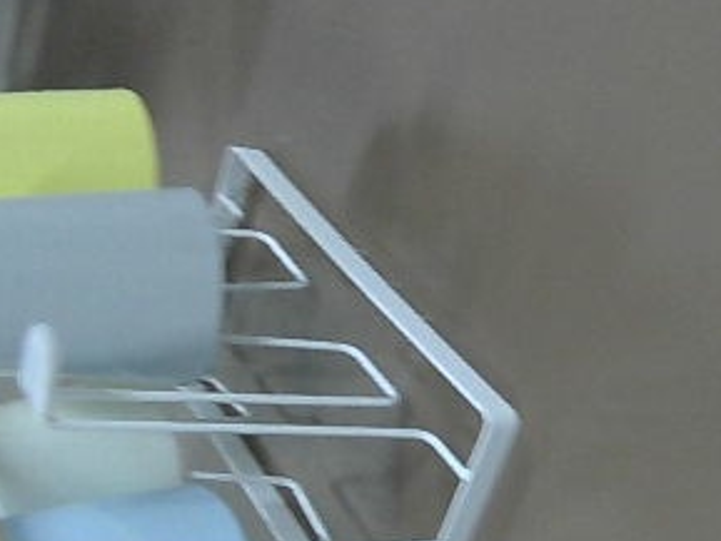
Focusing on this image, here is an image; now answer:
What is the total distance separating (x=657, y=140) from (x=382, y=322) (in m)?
0.156

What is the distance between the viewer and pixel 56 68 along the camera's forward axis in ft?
2.621

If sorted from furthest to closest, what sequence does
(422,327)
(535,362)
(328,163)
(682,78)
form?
(328,163) > (422,327) > (535,362) > (682,78)

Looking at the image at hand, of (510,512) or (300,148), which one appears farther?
(300,148)

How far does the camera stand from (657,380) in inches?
13.85

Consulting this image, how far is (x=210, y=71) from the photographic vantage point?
2.015ft

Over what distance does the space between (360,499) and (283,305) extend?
106mm

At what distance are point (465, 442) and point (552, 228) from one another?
0.089 meters

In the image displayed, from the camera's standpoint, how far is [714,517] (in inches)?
12.99

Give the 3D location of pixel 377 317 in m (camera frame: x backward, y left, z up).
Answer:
(-0.476, -0.007, -0.020)

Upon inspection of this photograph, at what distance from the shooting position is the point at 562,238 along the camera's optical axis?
15.38 inches

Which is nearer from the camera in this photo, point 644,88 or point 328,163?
point 644,88

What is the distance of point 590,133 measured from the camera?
15.06 inches

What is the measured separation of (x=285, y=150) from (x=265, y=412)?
0.123m

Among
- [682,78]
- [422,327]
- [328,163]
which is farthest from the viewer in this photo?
[328,163]

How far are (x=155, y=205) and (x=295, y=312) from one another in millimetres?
129

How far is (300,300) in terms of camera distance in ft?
1.732

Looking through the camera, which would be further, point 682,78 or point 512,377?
point 512,377

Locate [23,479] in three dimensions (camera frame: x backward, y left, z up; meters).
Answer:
(-0.411, 0.119, -0.074)

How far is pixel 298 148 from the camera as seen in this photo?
1.761ft

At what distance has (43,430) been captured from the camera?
16.88 inches

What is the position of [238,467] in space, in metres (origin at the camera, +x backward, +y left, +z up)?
(-0.555, 0.059, -0.095)

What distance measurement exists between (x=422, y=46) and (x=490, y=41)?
42mm
